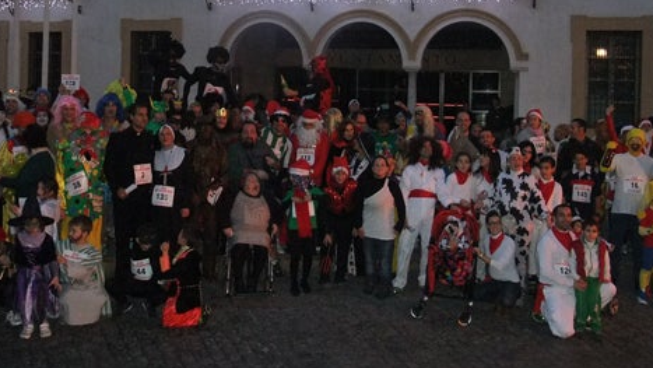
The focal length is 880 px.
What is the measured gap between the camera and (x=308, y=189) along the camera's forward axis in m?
10.0

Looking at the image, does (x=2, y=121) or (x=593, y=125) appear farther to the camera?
(x=593, y=125)

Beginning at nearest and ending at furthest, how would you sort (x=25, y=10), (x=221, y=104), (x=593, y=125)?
(x=221, y=104), (x=593, y=125), (x=25, y=10)

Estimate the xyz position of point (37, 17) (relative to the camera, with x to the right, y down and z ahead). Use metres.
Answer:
(-7.09, -4.08, 21.49)

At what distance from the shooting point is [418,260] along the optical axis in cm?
1171

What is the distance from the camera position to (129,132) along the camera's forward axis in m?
9.07

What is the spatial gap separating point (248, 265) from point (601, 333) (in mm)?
3796

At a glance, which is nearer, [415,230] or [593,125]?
[415,230]

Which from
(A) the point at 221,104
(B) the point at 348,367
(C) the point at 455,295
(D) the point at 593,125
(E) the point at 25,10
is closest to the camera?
(B) the point at 348,367

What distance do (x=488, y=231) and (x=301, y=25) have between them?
1127 cm

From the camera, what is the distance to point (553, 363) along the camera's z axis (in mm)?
7378

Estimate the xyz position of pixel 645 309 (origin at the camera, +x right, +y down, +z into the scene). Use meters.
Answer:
(3.39, 1.34, 9.29)

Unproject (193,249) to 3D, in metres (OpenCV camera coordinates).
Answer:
(-1.26, 0.63, 8.37)

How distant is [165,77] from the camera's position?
1436 centimetres

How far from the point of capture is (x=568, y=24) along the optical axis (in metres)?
17.7

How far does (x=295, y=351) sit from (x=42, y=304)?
2421 millimetres

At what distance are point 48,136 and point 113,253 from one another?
78.2 inches

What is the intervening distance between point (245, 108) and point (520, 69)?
789 cm

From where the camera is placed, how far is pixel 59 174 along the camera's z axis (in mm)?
8966

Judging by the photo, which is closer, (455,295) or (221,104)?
(455,295)

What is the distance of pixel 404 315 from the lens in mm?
8856

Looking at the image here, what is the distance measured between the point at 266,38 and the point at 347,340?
607 inches

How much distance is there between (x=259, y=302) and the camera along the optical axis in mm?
9253
